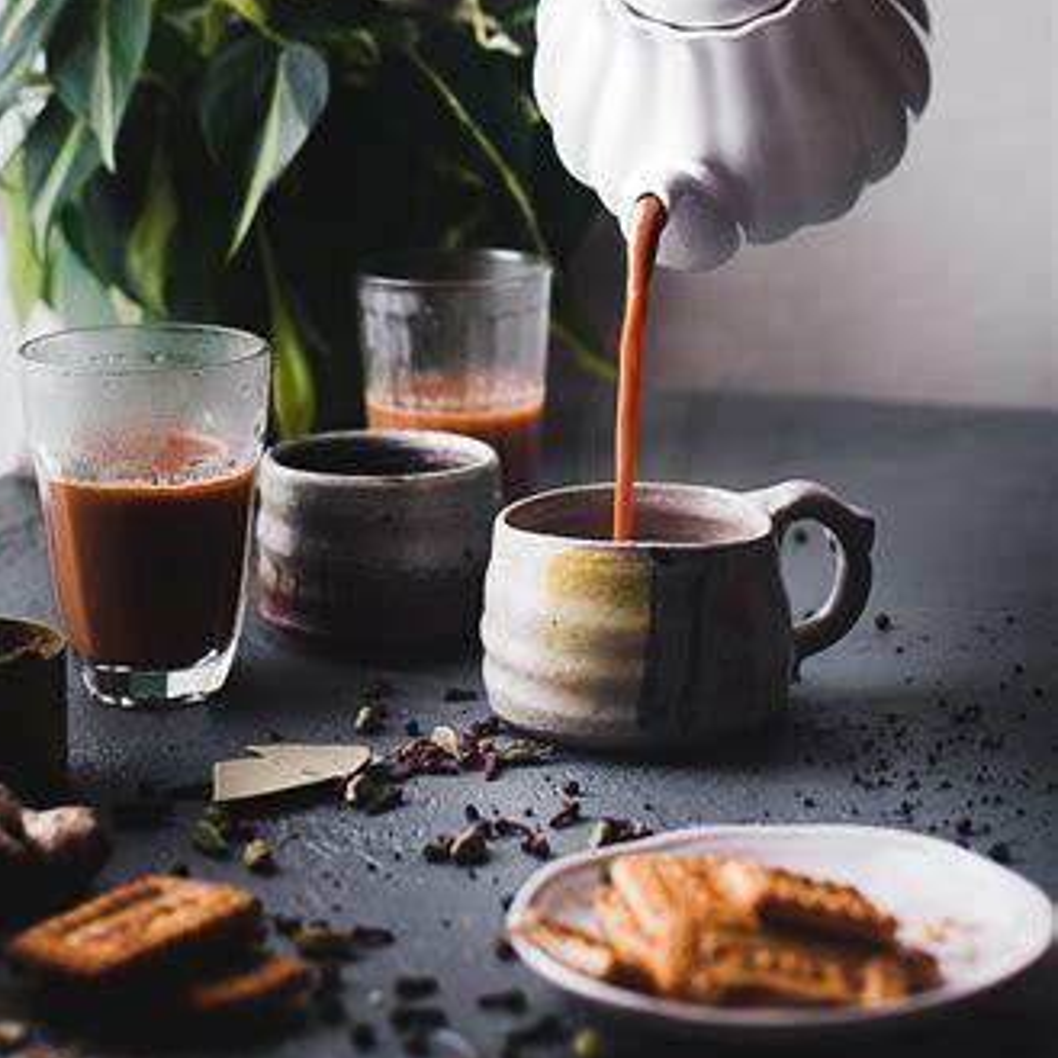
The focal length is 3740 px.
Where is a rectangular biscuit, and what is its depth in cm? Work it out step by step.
Position in the image: (136, 930)
Edges: (11, 956), (258, 905)
Span in pixels = sqrt((258 - 11)^2 + (956 - 905)^2) = 252 px
Real span ≈ 6.4 cm
Distance from the camera = focal length * real span / span in pixels = 3740 * 6.4 / 252 = 95.0 cm
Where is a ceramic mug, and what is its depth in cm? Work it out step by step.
Position in the image: (657, 612)
Edges: (483, 647), (869, 567)
Span in pixels = sqrt((869 - 483)^2 + (647 - 567)^2) = 394 px
Real span ≈ 11.6 cm
Distance from the camera = focal length * real span / span in pixels = 3740 * 11.6 / 394 = 110.1 cm
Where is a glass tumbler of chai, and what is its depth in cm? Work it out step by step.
Position in the image: (149, 496)
Edges: (143, 323), (155, 702)
Span in pixels = sqrt((155 - 143)^2 + (702 - 323)^2) = 379 px
Real span ≈ 12.0 cm
Distance from the camera = focal length * real span / span in pixels = 3740 * 12.0 / 379 = 118.4 cm
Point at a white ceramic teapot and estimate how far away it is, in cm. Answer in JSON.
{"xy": [721, 43], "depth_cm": 110.0}
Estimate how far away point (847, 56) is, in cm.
111.9
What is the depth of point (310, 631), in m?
1.228
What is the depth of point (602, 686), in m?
1.096
